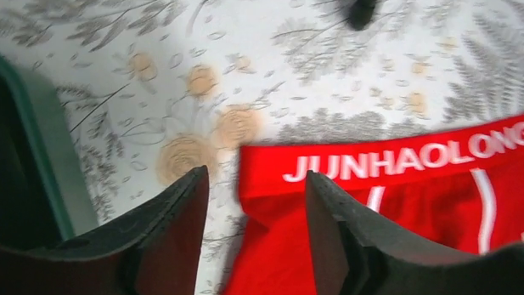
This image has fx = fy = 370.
[request] If a gripper meant to grasp the rightmost of the waistband located at (363, 165) or the underwear located at (478, 186) in the image slipped onto the other one, which did it end up grasping?
[reply] the waistband
[request] In the camera image, the underwear located at (478, 186) is present on which side of the waistband located at (363, 165): left or right?
[reply] right
